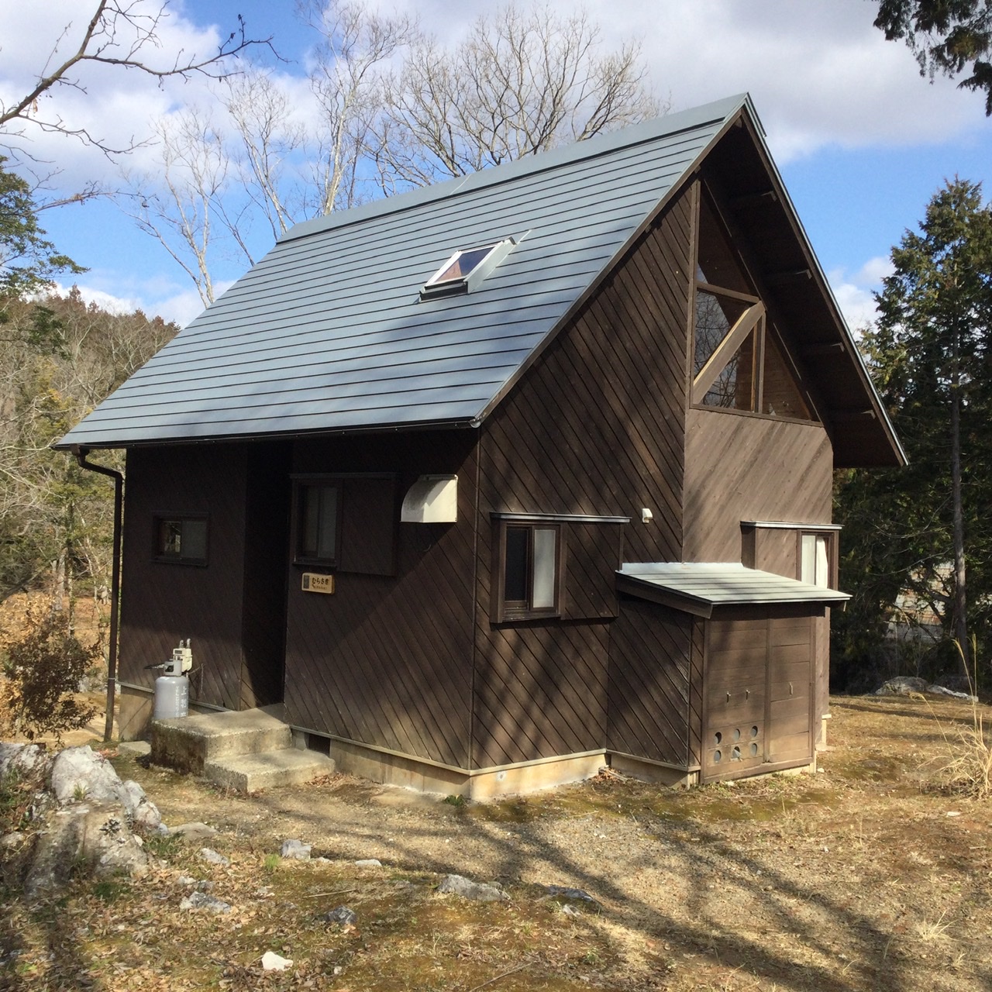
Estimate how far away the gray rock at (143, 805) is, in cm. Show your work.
Edges: (122, 783), (158, 828)
Actual span ~ 37.9 cm
Span in the image = sqrt((158 - 122)**2 + (828 - 783)**2) = 58 px
Focal length ~ 1000 px
Distance from the camera = focal length * actual span / span in the image = 1000 * 37.9 / 58 = 653.4 cm
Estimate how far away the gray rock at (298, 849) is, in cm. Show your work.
Edges: (281, 850), (311, 850)
Actual span ~ 20.5 cm
Span in the image = 311 - 281 = 30 px
Distance from the camera = focal length * actual span / span in the image = 1000 * 20.5 / 30 = 683.3 cm
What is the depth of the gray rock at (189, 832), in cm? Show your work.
Edges: (168, 831), (217, 831)
Actual span ~ 37.8 cm
Span in the image = 217 - 168 = 49 px
Distance from the camera = focal length * actual span / span in the image = 1000 * 37.8 / 49 = 771.4 cm
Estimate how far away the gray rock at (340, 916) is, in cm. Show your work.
Edges: (326, 913), (357, 920)
Actual span ~ 16.7 cm
Span in the image = sqrt((357 - 326)**2 + (920 - 913)**2) = 32 px
Distance from the camera = focal length * actual span / span in the image = 1000 * 16.7 / 32 = 521.9 cm
